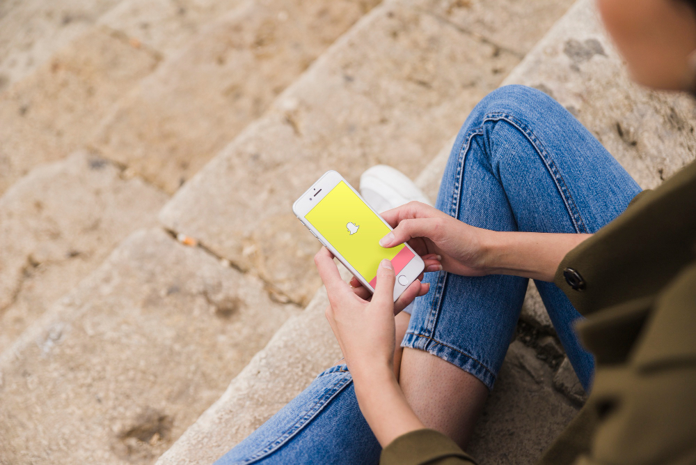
Question: With the gripper opened to 3 centimetres, will the smartphone near (353, 232) fit between the fingers? Write 1 for yes and 0 for no.
Answer: 0

Question: Work out how long the smartphone near (353, 232) is.
Answer: 13.4 centimetres

Question: Estimate the camera's range to the smartphone near (353, 232).
Answer: 55.5 centimetres

